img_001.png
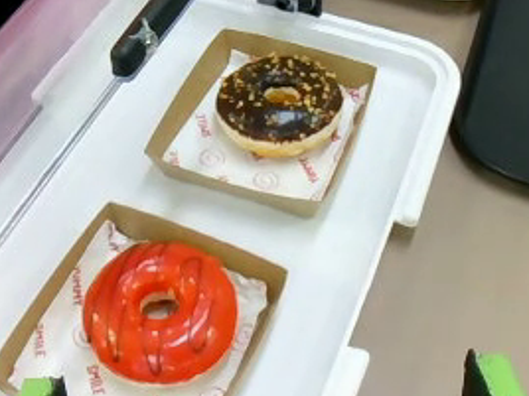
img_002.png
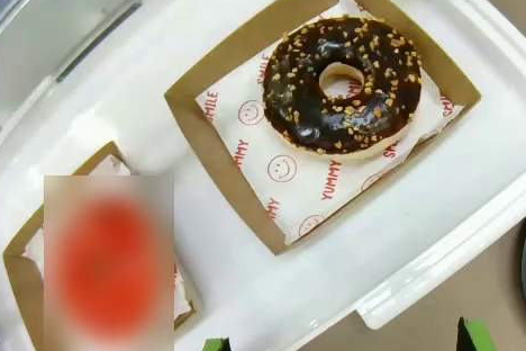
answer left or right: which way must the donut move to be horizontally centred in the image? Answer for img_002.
left
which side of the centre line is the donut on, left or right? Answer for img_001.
left
